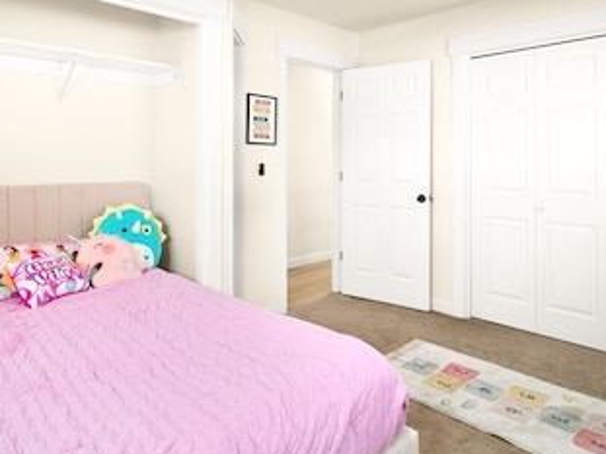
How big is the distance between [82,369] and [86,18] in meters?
2.18

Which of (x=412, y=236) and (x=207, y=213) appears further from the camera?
(x=412, y=236)

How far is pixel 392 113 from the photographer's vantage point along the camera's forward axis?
407 centimetres

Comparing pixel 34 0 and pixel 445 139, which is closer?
pixel 34 0

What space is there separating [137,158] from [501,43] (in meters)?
2.76

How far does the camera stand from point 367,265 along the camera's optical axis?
4390 millimetres

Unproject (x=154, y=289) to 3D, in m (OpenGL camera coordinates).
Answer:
(-0.76, -0.30, -2.36)

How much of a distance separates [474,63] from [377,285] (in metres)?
2.01

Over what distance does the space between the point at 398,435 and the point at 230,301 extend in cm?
89

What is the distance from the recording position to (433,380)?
9.61 ft

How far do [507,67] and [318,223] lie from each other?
2.87m

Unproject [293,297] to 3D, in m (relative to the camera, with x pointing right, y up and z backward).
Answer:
(-0.13, -0.61, -4.47)

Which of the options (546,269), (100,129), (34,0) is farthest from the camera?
(546,269)

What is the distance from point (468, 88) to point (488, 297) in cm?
162

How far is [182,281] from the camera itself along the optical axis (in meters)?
2.51

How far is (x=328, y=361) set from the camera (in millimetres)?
1671

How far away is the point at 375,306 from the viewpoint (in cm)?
423

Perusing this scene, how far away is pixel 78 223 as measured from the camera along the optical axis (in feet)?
9.01

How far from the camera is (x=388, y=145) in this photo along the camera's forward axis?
4.13 meters

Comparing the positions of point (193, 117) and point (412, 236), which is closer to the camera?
point (193, 117)

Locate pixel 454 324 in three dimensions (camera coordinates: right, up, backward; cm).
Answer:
(111, -70, -386)

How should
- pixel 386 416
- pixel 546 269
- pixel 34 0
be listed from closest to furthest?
1. pixel 386 416
2. pixel 34 0
3. pixel 546 269

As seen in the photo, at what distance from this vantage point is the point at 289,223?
5.47m
